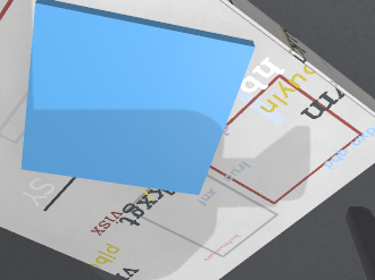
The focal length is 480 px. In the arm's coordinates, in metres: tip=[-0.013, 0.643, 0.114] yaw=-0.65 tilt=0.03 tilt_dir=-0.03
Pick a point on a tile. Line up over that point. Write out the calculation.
Tile: pixel (127, 96)
Going straight down, the gripper lands at: (163, 126)
Gap right in the image ≈ -0.011 m
Gap up in the image ≈ 0.012 m
Image right, in the arm's axes = (cos(yaw), sin(yaw)) = (cos(-0.65), sin(-0.65)) = (0.796, -0.605)
Image up, in the arm's axes = (-sin(yaw), cos(yaw)) = (0.605, 0.796)
Move = gap right × image right + gap up × image up = -0.011 × (0.796, -0.605) + 0.012 × (0.605, 0.796) = (-0.001, 0.016) m
New position = tip + move = (-0.013, 0.643) + (-0.001, 0.016) = (-0.014, 0.659) m
Length of the move = √((-0.001)² + 0.016²) = 0.016 m
Lined up already (within 0.02 m)? 0.016 < 0.02, so yes
